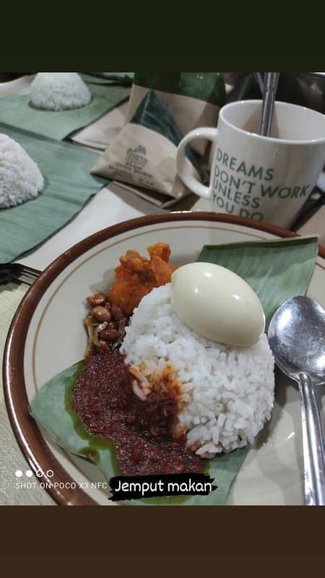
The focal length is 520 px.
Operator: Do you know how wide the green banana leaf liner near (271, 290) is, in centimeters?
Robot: 13.6cm wide.
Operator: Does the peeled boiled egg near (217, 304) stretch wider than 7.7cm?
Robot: no
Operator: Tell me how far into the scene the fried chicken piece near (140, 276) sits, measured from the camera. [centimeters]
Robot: 33.4cm from the camera.
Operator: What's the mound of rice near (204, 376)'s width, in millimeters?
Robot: Roughly 97mm.
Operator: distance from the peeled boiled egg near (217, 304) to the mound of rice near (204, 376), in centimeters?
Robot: ~4.1cm
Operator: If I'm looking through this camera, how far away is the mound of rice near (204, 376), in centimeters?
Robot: About 28.9cm.
